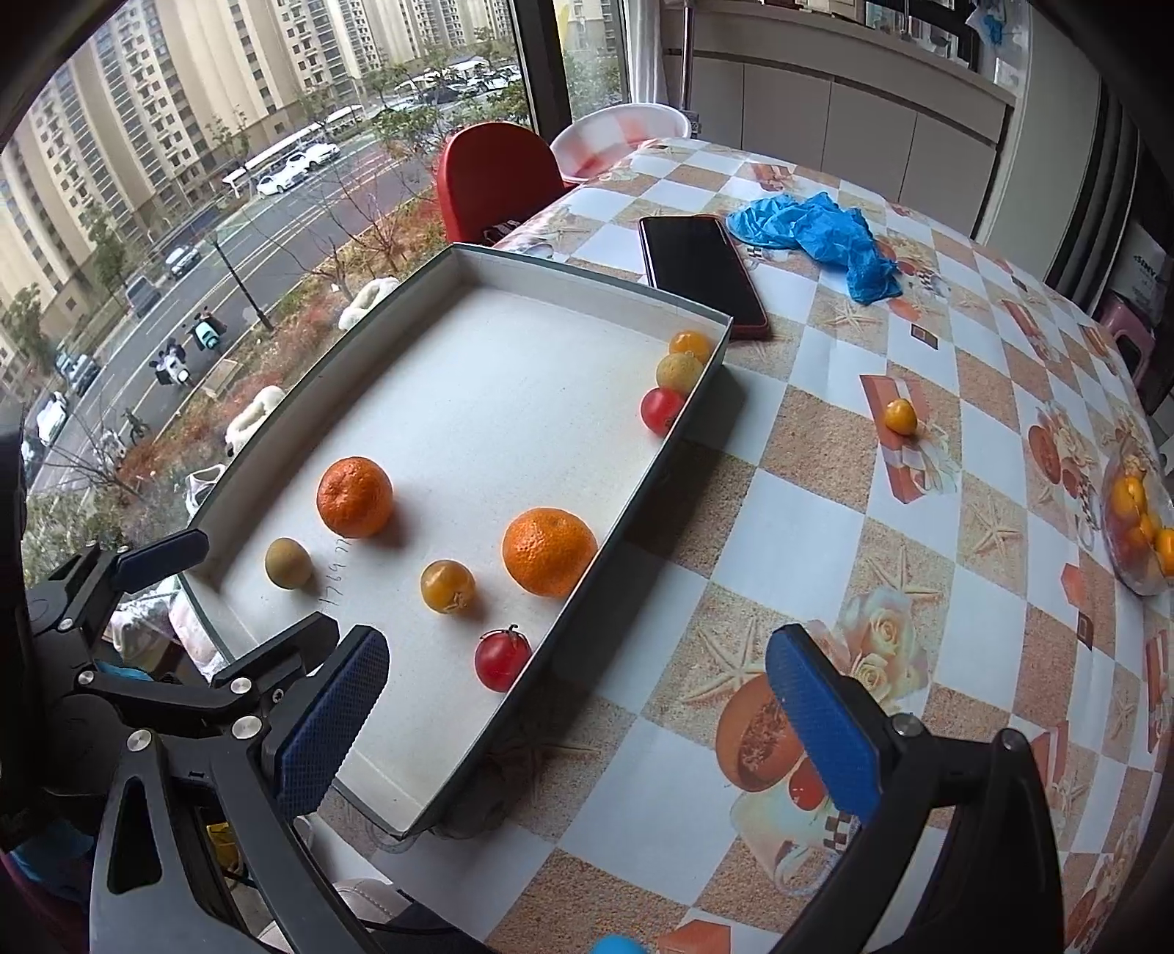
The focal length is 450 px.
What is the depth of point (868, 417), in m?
0.22
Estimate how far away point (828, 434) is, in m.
0.22
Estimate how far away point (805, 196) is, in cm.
37.5
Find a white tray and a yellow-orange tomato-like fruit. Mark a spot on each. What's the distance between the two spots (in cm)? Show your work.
White tray: at (495, 385), depth ≈ 25.4 cm
Yellow-orange tomato-like fruit: at (446, 581), depth ≈ 17.7 cm
Gap in the image plane ≈ 10.0 cm
Depth gap = 25.4 − 17.7 = 7.7 cm
Straight-line distance = √(gap in the image plane² + depth gap²) = √(10.0² + 7.7²) = 12.6 cm
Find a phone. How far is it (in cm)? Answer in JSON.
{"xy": [690, 256], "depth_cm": 29.9}
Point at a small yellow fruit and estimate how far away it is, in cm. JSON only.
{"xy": [679, 372], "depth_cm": 22.0}
